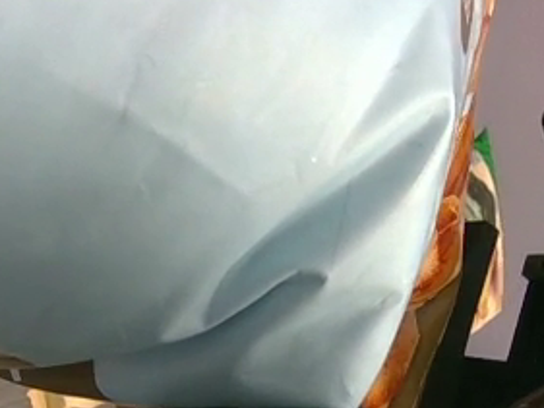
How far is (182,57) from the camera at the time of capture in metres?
0.084

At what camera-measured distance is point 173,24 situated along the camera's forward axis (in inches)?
3.27

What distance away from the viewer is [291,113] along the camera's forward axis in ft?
0.300

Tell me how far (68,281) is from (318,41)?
0.041 metres

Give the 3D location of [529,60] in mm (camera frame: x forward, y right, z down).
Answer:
(769, 260, -144)

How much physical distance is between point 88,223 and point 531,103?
75.1cm

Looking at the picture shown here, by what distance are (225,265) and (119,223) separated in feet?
0.045

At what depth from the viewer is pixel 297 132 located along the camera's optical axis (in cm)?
9.2

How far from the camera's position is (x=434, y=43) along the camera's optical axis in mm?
106

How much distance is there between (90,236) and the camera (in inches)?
3.31

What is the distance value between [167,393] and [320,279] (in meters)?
0.024

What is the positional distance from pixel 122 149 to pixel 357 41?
3.4 centimetres

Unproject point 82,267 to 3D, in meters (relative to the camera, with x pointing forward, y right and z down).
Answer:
(0.085, -0.021, 0.007)

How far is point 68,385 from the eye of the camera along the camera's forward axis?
0.325 ft

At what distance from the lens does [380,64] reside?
99 millimetres

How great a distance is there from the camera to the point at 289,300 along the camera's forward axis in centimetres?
9.1

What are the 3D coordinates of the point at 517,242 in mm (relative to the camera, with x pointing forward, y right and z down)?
(792, 259, 41)
